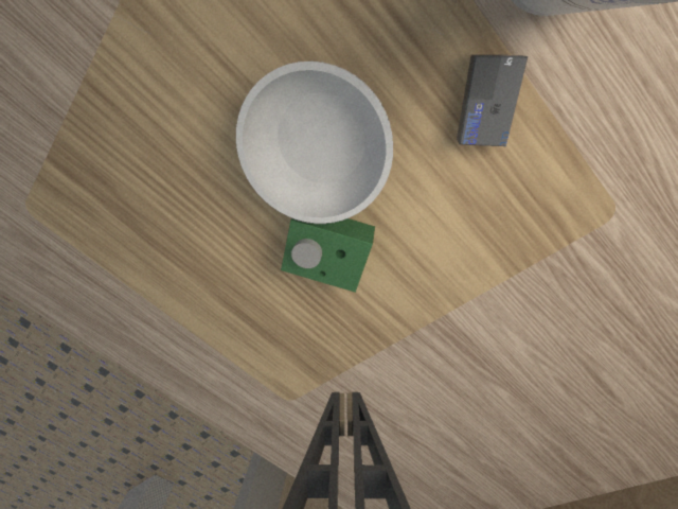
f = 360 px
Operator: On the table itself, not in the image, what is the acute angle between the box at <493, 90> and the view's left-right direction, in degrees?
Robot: 90 deg
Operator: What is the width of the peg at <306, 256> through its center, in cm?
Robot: 2 centimeters
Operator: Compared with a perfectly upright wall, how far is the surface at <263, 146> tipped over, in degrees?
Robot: 40 deg
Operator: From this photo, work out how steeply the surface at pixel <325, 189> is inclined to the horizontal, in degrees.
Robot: 38 deg
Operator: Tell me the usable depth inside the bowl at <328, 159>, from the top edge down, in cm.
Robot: 3 centimeters
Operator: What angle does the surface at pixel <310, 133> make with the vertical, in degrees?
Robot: 90 deg
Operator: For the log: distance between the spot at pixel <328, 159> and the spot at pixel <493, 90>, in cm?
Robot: 11 centimeters
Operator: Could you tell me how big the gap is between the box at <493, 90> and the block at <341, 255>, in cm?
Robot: 9 centimeters
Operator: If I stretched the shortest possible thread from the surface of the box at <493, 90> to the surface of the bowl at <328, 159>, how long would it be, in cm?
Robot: 4 centimeters
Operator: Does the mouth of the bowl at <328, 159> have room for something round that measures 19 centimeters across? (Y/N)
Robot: N
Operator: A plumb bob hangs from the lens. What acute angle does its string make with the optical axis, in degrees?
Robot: 33 deg
